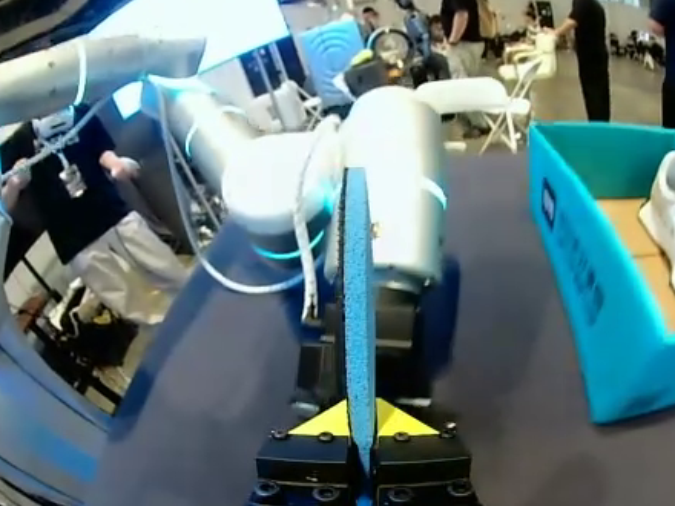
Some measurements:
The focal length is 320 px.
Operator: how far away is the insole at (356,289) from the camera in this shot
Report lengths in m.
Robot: 0.093 metres
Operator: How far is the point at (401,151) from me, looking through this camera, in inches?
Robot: 10.1 inches
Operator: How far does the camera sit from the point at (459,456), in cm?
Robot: 6.9 centimetres
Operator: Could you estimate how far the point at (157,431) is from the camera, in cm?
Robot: 34.6 centimetres
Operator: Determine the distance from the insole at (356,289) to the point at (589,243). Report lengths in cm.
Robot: 26.2 centimetres
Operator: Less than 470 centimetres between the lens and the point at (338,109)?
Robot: Yes
